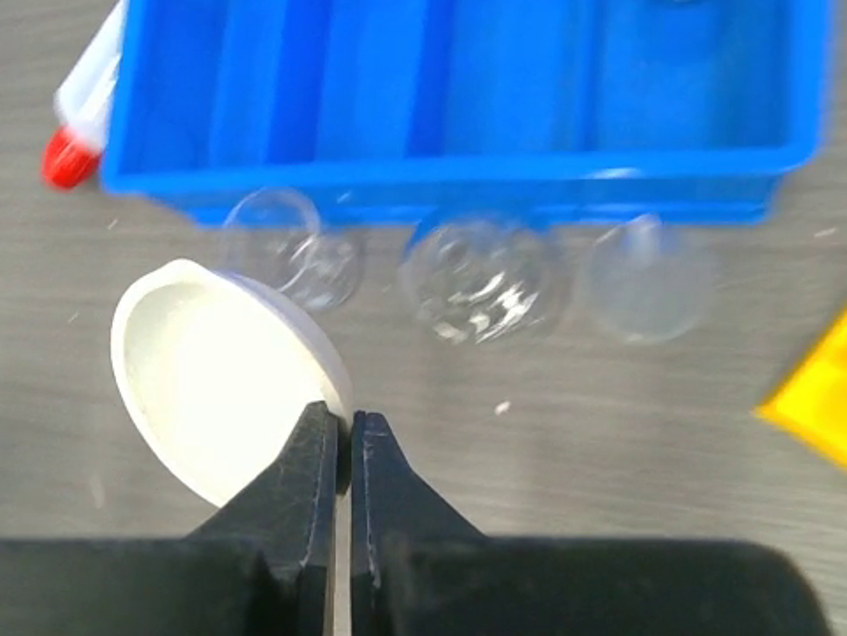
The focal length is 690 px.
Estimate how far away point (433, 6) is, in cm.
39.8
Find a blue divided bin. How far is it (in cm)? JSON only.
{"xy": [396, 74], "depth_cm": 41.5}
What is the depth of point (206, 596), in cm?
3.3
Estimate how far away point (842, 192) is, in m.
0.32
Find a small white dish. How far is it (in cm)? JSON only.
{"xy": [220, 361], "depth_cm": 16.4}
